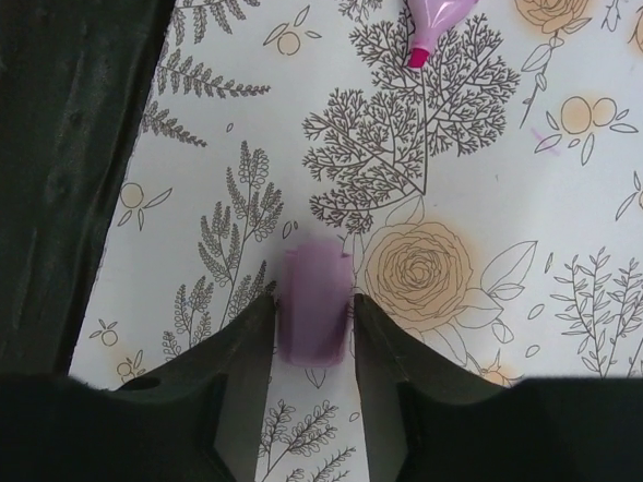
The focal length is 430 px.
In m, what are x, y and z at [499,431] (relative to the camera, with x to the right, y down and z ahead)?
(0.017, 0.018, 0.040)

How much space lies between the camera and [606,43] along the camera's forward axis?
0.15m

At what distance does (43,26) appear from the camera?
0.14m

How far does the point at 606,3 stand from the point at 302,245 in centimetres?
13.1

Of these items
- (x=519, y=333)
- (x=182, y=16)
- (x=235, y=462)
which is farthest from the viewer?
(x=519, y=333)

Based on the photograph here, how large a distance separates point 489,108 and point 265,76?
77 mm

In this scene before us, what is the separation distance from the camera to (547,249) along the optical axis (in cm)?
15.6

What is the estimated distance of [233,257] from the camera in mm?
150

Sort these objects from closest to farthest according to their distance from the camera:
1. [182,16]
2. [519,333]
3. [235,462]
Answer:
[235,462]
[182,16]
[519,333]

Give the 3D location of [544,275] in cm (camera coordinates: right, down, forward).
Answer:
(8.2, 1.3, 15.7)

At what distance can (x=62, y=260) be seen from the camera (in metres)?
0.15

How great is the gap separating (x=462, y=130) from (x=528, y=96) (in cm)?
2.6

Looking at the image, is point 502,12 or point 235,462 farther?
point 502,12

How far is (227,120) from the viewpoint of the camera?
0.471 ft

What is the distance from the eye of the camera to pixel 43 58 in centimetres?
13.8

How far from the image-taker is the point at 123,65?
0.14 metres

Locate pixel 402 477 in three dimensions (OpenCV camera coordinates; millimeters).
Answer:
(13, 38, 67)

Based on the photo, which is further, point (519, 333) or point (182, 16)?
point (519, 333)

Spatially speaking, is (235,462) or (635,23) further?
(635,23)

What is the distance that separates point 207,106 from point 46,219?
68 mm

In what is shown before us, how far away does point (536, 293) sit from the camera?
0.16 meters

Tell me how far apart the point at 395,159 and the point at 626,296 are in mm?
102

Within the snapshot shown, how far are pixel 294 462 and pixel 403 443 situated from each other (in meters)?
0.11
